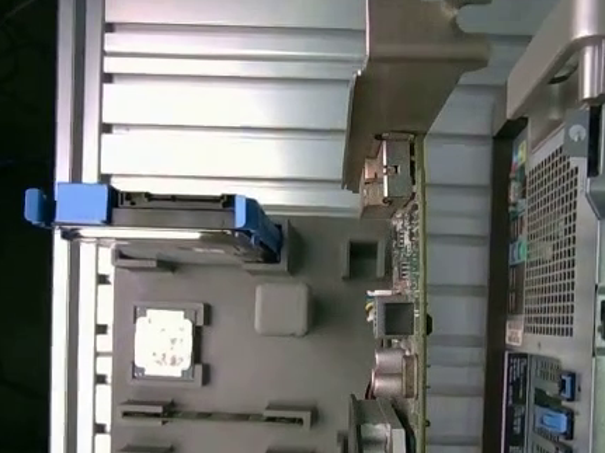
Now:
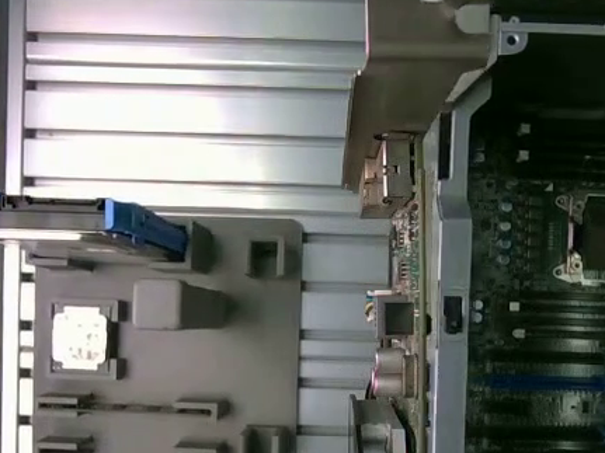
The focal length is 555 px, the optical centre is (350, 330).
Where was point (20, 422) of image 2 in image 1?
[96, 431]
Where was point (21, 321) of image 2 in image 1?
[97, 325]
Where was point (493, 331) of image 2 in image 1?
hidden
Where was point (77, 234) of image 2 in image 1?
[198, 233]
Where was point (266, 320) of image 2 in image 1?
[356, 324]
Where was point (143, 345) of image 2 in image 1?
[228, 350]
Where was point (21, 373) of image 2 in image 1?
[97, 380]
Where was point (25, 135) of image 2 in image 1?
[102, 130]
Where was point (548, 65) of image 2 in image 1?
out of view
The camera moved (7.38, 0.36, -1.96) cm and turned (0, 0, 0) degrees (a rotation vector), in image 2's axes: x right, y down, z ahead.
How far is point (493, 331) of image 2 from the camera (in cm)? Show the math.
In image 1: hidden, so can't triangulate
Estimated depth: about 43.8 cm
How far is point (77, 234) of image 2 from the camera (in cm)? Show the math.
In image 1: (198, 233)
Lens distortion: small
Corrected for the turn = (198, 233) rotated by (0, 0, 0) degrees = (198, 233)
Shift in x = 198 - 77 = 121 px
Pixels from centre = 198 - 350 = -152 px
Depth = (focal length * move right - pixels from centre * move ahead) / shift = (555 * 7.38 - (-152) * (-1.96)) / 121 = (4095.9 - 297.92) / 121 = 3797.98 / 121 = 31.4 cm
